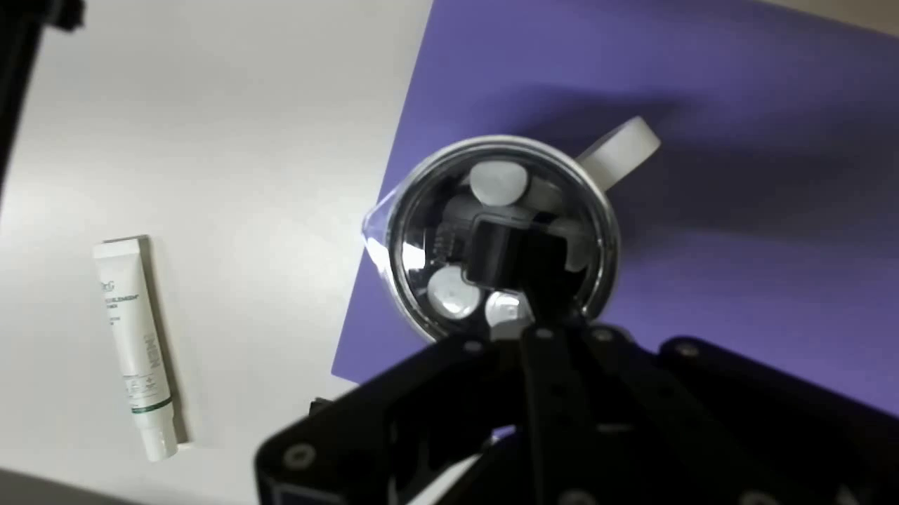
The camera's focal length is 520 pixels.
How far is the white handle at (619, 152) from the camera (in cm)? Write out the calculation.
True size ≈ 1.8 cm
Edge pixels: (605, 134), (633, 170)
Size in the image = √((633 - 605)² + (170 - 134)²) = 46 px
Depth = focal length · true size / size in the image = 520 · 1.8 / 46 = 20.3 cm
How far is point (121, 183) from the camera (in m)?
0.32
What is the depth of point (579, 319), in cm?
14.0
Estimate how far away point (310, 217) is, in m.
0.30
